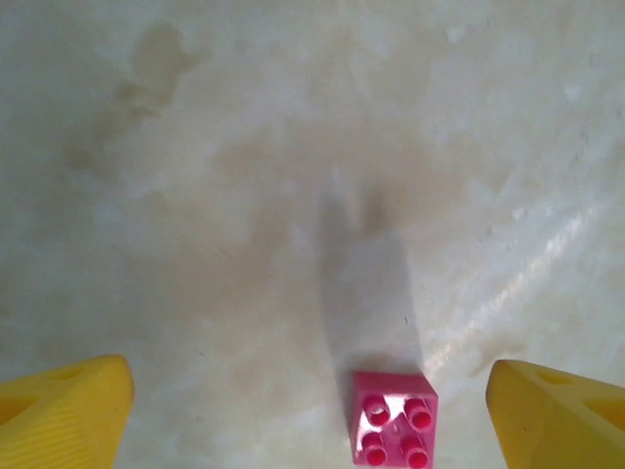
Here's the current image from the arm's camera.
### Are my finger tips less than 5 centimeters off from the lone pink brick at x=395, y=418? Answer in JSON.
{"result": false}

